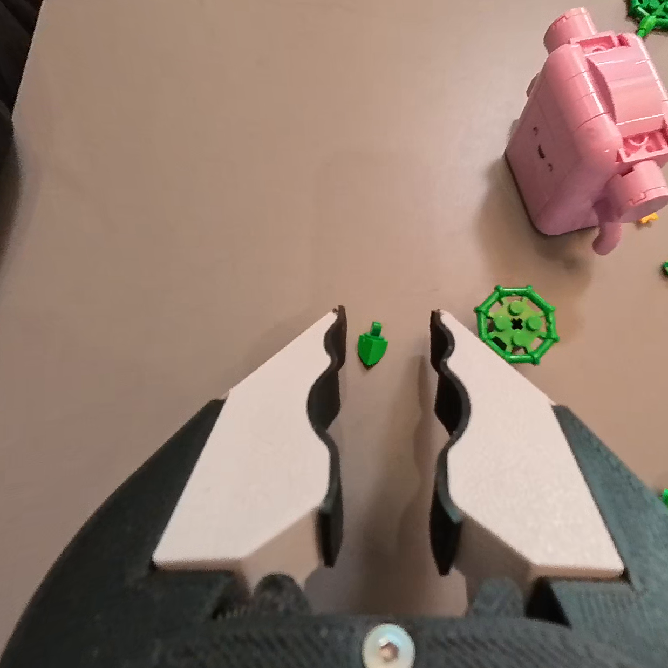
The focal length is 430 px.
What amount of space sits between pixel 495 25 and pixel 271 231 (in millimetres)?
144

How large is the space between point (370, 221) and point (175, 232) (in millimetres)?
77

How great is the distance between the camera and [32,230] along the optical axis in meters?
0.187

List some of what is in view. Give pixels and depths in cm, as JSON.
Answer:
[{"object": "counter", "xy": [237, 115], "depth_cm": 19.6}]

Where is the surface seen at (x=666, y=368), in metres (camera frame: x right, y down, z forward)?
(0.129, 0.014, 0.152)

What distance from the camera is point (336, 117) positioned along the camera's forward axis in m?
0.192

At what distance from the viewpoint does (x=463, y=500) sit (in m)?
0.069

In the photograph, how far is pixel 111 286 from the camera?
179mm

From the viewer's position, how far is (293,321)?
0.555 feet

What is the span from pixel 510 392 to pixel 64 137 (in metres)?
0.203

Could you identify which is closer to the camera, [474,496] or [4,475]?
[474,496]

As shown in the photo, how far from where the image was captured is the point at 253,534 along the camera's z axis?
0.067 metres

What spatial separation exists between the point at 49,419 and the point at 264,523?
0.429ft

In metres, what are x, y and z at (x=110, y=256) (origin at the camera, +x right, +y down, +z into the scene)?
(-0.083, -0.029, 0.182)

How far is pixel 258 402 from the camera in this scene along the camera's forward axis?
0.096m

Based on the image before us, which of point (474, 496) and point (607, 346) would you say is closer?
point (474, 496)

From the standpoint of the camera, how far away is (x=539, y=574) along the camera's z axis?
0.057 meters
